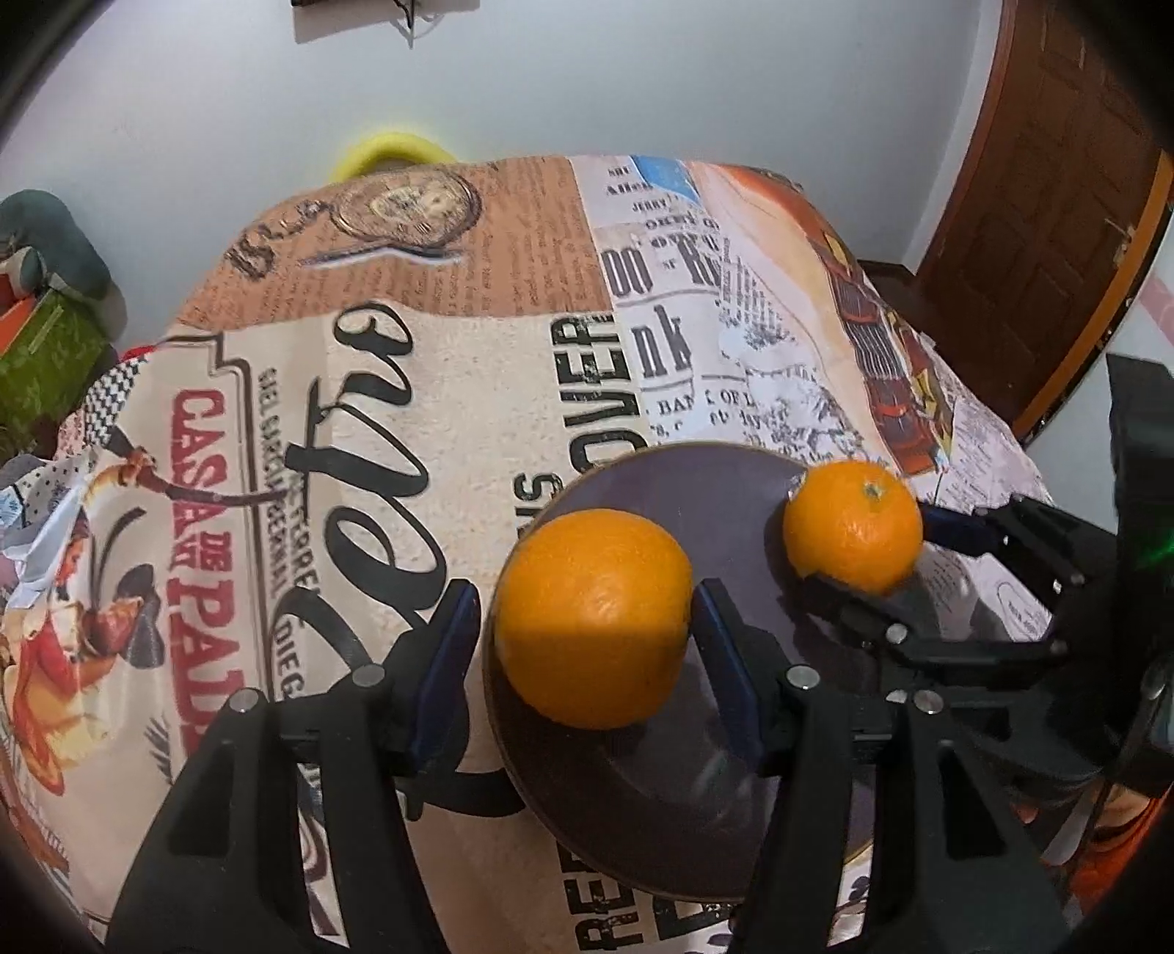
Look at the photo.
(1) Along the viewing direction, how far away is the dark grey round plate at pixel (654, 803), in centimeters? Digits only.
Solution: 12.3
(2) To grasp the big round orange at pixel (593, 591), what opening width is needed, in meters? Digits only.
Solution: 0.050
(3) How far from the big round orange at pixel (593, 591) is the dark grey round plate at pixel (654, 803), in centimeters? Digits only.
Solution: 9.0
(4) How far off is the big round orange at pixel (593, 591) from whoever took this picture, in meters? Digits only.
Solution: 0.104
